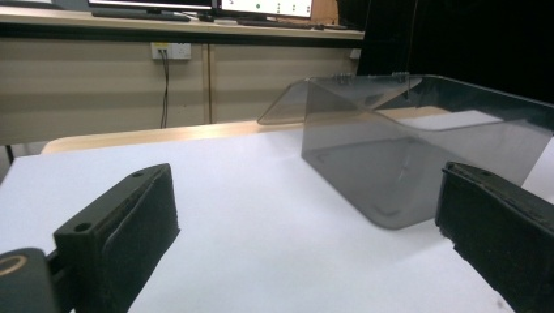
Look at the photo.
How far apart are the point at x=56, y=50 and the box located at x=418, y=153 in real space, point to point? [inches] Approx. 54.0 in.
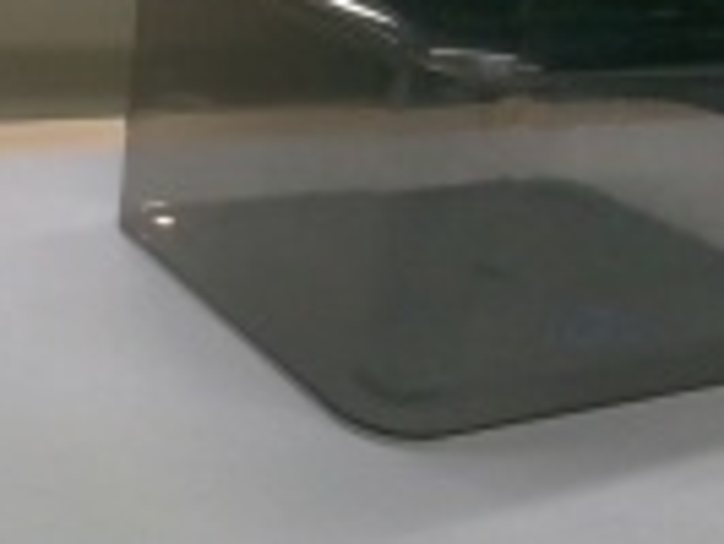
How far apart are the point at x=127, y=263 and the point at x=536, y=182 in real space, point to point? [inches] Approx. 5.6 in.
